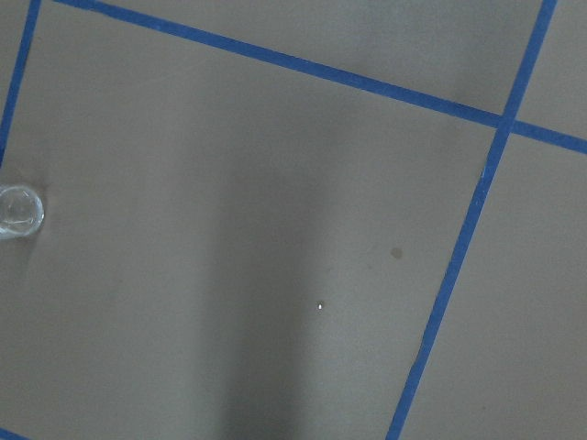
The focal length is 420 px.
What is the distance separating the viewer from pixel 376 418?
0.358 meters

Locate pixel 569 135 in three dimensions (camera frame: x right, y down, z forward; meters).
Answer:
(0.210, -0.064, 0.323)

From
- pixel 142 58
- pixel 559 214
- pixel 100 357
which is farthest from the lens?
pixel 100 357

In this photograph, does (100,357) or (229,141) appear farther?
(100,357)

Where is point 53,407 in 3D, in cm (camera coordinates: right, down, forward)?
(-22.2, 17.4, 39.0)

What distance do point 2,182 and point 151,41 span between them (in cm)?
18.5

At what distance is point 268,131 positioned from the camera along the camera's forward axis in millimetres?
349

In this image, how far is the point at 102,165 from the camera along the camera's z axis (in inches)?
14.43

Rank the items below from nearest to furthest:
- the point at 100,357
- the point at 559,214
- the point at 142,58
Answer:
the point at 559,214 < the point at 142,58 < the point at 100,357

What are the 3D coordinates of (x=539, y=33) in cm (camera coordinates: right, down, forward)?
(18.5, -14.0, 32.0)

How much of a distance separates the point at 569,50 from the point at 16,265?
49.3 centimetres

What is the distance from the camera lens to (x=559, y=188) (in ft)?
1.074

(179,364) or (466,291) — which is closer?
(466,291)

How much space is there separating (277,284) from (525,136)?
22.9cm

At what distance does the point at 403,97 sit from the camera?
335mm

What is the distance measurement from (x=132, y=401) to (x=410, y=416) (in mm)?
244

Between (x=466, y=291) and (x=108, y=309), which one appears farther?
(x=108, y=309)

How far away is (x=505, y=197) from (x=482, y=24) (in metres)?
0.134

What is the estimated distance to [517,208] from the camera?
13.07 inches

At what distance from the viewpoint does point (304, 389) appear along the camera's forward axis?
36.2cm

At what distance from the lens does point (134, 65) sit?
1.169ft

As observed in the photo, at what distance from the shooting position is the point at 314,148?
0.346 meters

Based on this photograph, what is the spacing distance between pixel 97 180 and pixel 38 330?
5.90 inches
